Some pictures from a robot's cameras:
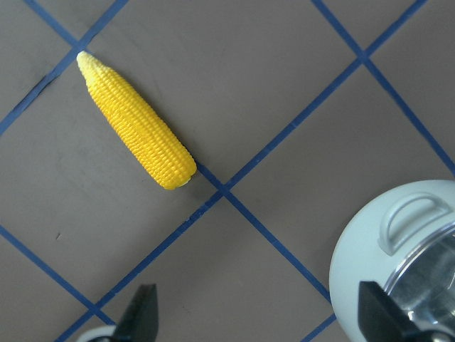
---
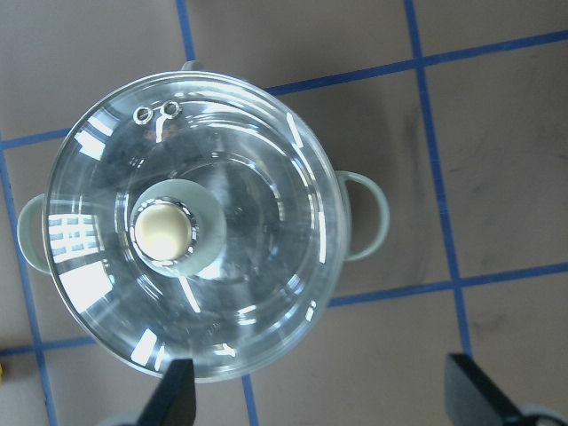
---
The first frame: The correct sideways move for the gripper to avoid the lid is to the left.
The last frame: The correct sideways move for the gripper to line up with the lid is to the left.
